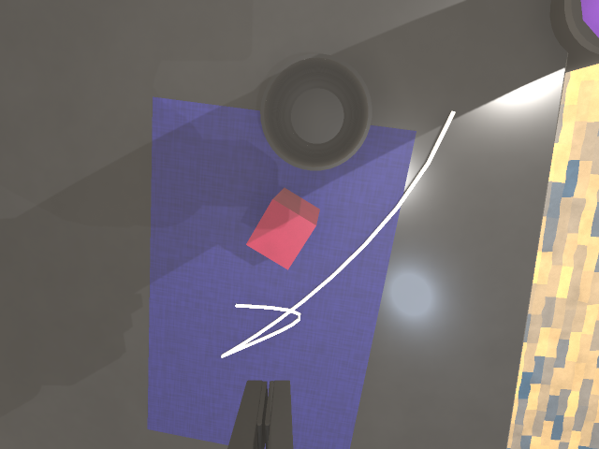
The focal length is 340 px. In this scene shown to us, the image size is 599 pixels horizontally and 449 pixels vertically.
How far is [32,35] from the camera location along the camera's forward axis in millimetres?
327

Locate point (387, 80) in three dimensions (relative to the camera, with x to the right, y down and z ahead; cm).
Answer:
(7.8, -12.8, 30.5)

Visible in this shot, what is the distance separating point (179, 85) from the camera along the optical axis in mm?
325

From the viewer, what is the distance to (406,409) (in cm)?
38.7

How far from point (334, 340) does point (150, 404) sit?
9.71 inches

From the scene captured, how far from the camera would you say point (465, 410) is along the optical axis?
380mm

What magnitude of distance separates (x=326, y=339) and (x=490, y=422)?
8.12 inches

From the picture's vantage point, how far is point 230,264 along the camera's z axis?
36.4cm

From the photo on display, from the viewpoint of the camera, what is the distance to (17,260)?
0.39 m

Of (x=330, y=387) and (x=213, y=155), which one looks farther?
(x=330, y=387)

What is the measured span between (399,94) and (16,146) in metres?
0.39

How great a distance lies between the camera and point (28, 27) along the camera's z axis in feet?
1.07

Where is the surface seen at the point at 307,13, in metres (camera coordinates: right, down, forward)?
(0.007, -0.184, 0.299)

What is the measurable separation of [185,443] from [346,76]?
1.526 feet

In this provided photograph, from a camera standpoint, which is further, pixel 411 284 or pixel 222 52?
pixel 411 284

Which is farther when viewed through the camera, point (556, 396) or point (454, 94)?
point (556, 396)

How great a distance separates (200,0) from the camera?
0.30 m

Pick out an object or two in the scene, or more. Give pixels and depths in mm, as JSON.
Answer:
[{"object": "block", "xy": [284, 228], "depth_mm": 280}]
